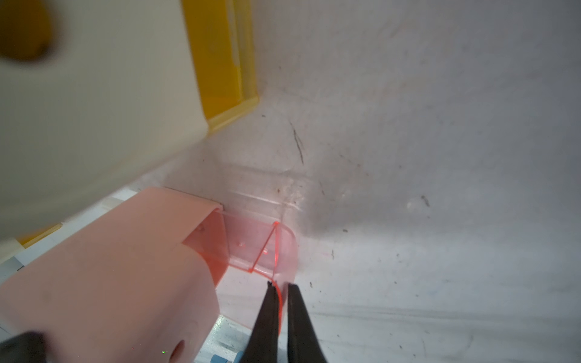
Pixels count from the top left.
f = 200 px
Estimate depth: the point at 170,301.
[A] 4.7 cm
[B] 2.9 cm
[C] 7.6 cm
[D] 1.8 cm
C
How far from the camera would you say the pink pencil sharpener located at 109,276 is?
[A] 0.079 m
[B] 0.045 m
A
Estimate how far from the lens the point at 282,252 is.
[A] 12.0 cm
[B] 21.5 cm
A
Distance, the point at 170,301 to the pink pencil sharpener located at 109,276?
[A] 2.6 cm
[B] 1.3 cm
A
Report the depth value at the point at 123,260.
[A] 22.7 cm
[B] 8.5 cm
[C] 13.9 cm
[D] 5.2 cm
B
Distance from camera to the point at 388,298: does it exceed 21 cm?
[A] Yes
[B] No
B
